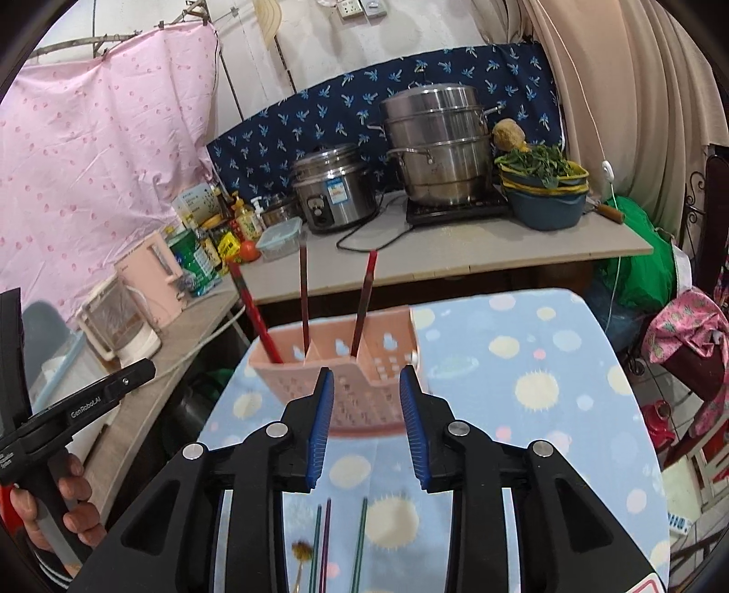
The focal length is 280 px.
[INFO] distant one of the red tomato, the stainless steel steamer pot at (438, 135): The red tomato.
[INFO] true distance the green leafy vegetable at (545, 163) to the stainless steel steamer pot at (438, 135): 25.6 cm.
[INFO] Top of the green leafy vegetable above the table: 22.8 cm.
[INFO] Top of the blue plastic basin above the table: 11.6 cm.
